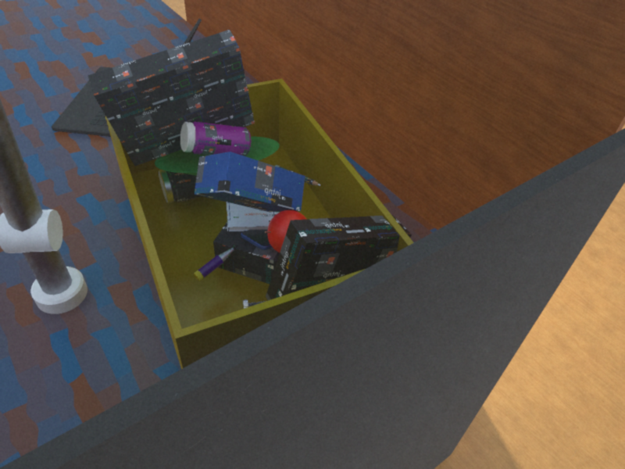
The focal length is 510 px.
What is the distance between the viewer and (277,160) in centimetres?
123.5

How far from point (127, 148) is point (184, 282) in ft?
0.95

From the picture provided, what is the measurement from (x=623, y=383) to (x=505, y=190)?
0.95m

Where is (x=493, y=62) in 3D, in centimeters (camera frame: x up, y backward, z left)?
(35.9, -105.8, -37.8)

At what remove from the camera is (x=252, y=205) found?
0.89m

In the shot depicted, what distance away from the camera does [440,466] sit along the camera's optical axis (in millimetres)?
1431

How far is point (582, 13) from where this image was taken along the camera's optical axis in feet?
2.87

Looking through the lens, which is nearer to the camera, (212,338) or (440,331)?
(440,331)

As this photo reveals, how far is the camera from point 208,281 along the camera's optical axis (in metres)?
0.96

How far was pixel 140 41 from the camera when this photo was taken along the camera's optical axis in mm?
1643

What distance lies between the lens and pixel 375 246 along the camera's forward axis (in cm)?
82.8

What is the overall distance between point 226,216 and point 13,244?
417mm

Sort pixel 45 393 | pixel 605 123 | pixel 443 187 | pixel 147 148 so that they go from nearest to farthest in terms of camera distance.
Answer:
pixel 45 393, pixel 605 123, pixel 147 148, pixel 443 187

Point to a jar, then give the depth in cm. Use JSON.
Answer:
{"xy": [214, 138], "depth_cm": 99.4}

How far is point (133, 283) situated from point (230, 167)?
32.9 cm

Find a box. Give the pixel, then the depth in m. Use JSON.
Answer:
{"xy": [173, 94], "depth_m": 0.937}

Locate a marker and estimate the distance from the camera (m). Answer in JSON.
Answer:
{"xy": [212, 264], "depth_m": 0.897}

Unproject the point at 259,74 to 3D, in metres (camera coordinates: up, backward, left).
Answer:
(0.602, -1.908, 0.199)

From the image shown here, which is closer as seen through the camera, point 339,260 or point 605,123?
point 339,260

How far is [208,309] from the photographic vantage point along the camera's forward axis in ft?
3.01
